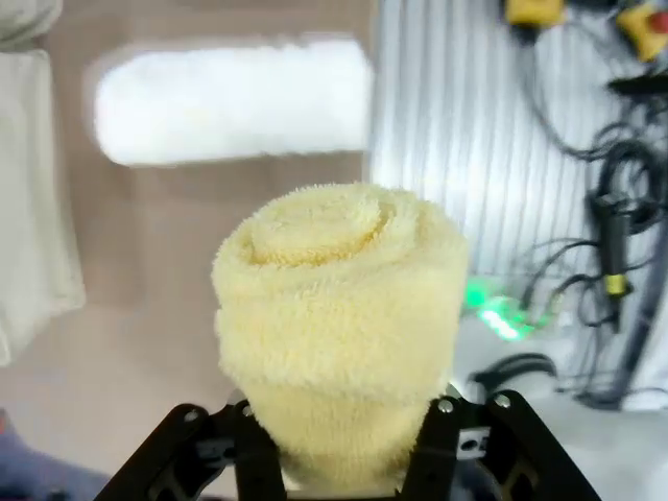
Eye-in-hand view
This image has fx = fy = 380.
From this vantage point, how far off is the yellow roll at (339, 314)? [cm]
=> roughly 8.6 centimetres
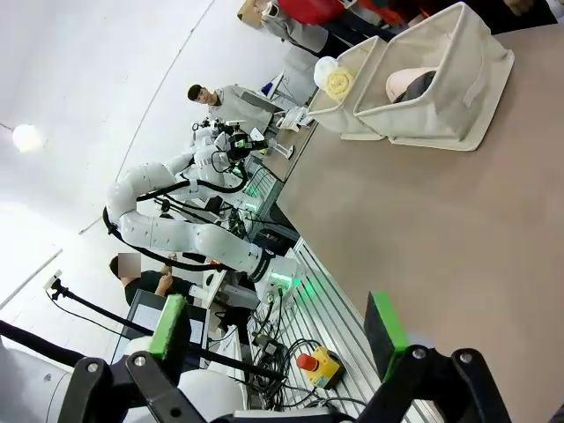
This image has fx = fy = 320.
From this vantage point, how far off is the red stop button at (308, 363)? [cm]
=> roughly 67.9 centimetres
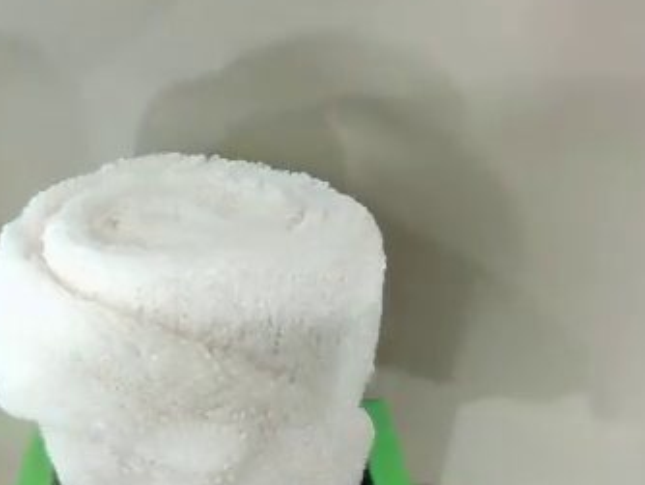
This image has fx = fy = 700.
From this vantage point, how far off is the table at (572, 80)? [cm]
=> roughly 13.2 centimetres
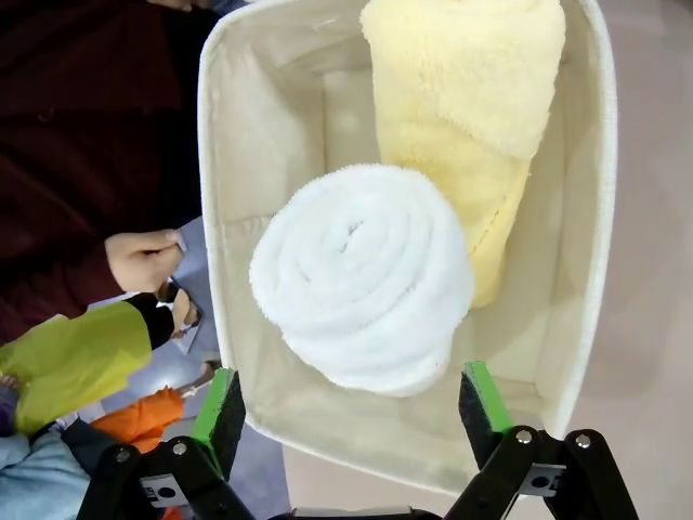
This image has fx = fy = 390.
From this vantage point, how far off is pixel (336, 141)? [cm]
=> roughly 32.4 centimetres
